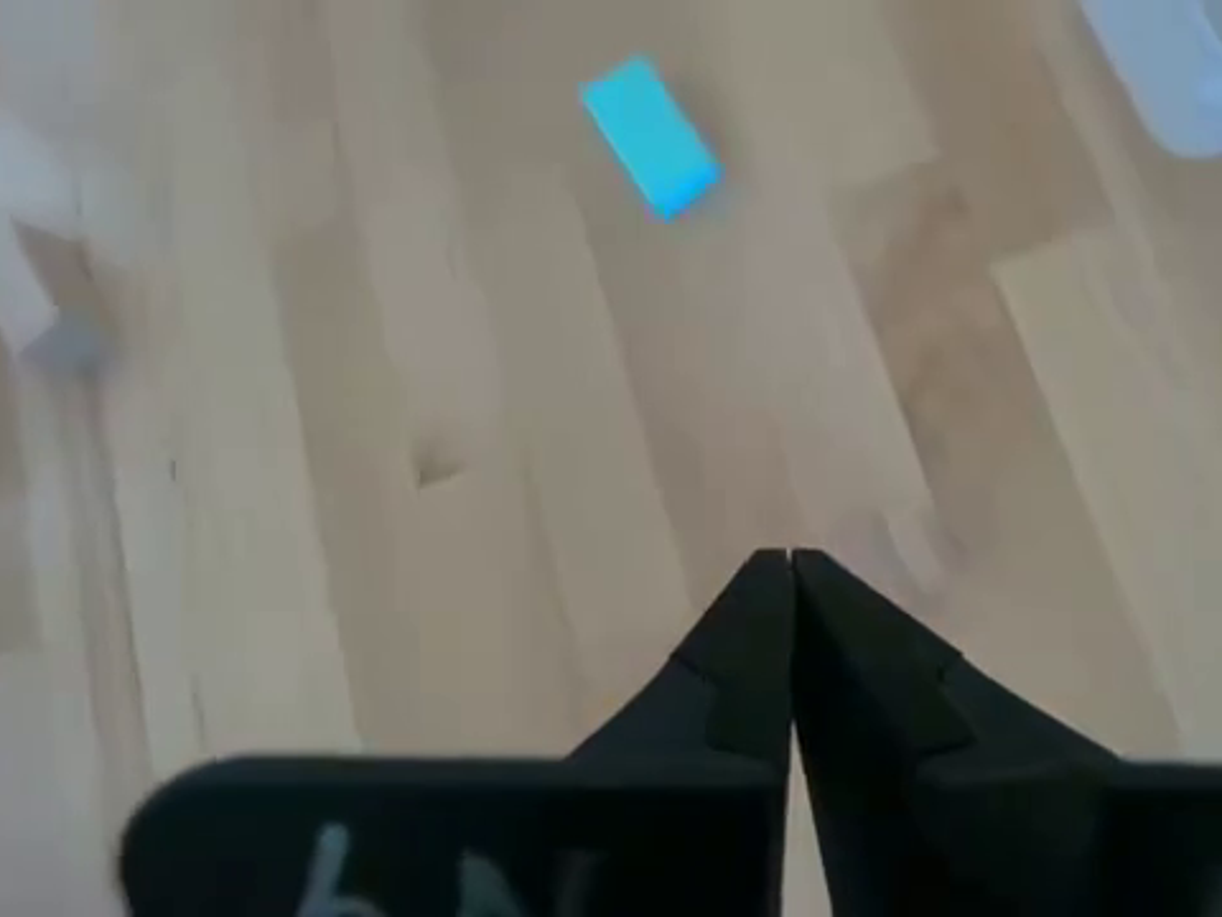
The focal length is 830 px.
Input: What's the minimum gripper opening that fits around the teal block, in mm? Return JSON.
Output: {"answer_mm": 32}
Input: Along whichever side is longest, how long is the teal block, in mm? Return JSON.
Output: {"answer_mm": 64}
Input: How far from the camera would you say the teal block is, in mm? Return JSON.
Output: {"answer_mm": 319}
